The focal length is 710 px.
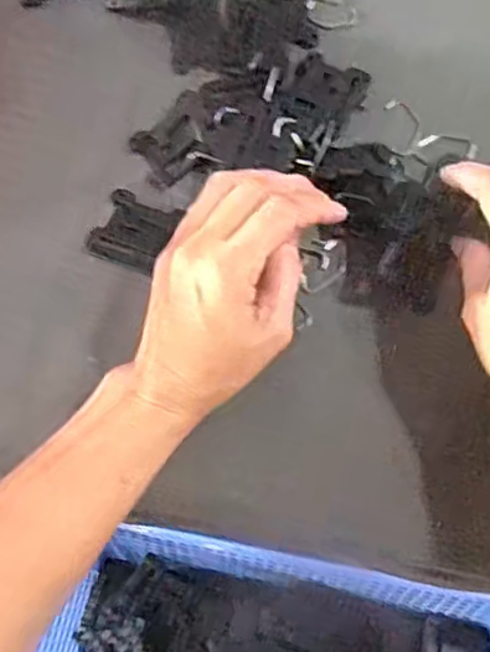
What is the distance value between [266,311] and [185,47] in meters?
0.208

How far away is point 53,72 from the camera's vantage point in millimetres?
457

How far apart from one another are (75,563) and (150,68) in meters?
0.298

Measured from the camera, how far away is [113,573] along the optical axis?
18.57 inches

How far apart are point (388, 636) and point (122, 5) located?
433mm

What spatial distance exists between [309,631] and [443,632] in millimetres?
82

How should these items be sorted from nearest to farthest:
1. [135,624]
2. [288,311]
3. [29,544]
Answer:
1. [29,544]
2. [288,311]
3. [135,624]

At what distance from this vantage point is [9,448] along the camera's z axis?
0.376m

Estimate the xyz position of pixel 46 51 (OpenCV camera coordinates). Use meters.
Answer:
(-0.125, -0.172, 0.463)

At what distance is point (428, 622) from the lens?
1.378 ft

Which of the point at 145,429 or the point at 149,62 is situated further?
the point at 149,62

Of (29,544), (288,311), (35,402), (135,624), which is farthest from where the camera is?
(135,624)

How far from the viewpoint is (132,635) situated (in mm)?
443

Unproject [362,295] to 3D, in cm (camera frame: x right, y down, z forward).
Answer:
(6.6, -1.6, 39.3)

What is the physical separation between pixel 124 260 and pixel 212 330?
11.1 cm

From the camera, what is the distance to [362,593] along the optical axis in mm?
418

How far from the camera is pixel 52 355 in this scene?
403mm

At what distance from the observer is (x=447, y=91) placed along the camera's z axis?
43.9 cm

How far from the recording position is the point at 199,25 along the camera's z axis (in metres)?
0.459

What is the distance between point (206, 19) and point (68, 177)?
0.135 metres

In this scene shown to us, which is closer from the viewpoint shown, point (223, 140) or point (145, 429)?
point (145, 429)

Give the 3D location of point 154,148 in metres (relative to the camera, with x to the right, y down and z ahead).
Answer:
(-0.054, -0.106, 0.434)

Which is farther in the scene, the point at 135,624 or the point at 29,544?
the point at 135,624
